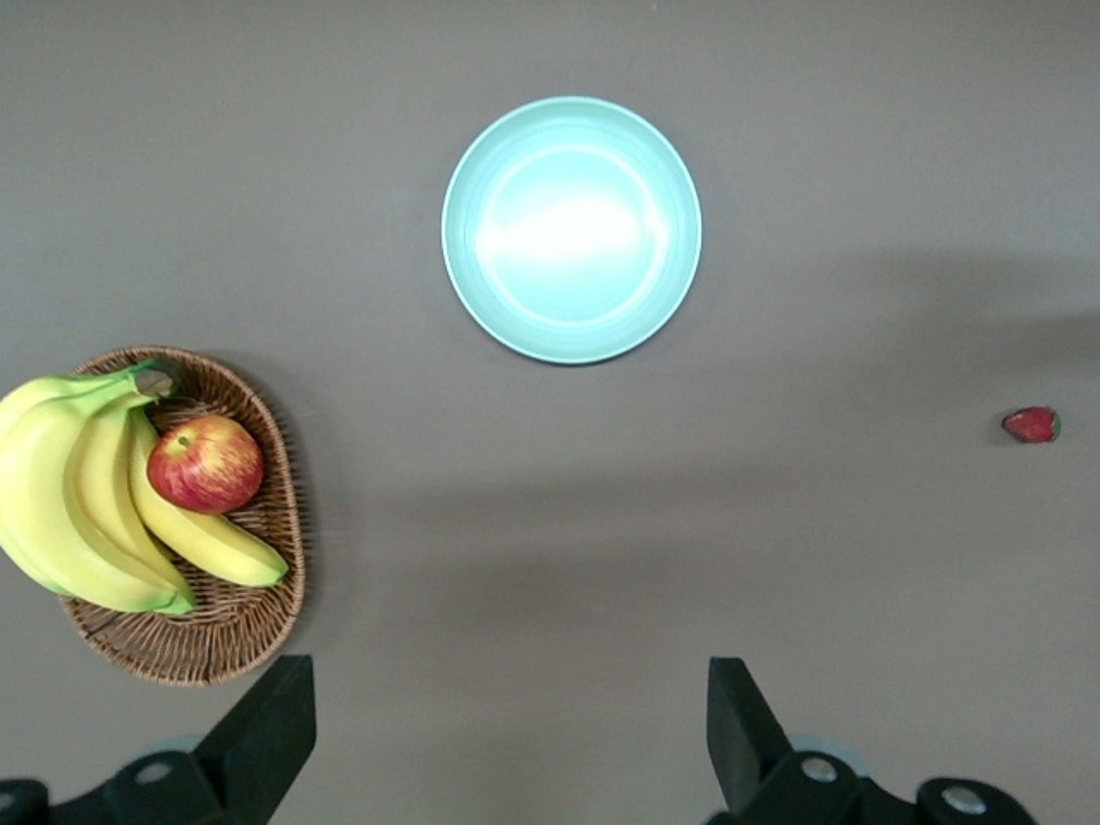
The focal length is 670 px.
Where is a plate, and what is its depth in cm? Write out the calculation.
Location: (571, 205)
Edges: (571, 97), (571, 363)
Apparent size = 363 − 97 = 266 px
True size ≈ 20.0 cm
Distance from the camera = focal length × true size ÷ apparent size = 670 × 20.0 ÷ 266 = 50.4 cm
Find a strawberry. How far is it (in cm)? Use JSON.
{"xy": [1033, 425], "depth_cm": 53.4}
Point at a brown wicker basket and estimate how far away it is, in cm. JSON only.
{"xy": [238, 626], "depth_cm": 54.9}
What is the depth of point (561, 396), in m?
0.54
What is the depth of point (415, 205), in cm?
52.2
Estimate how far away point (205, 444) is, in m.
0.48
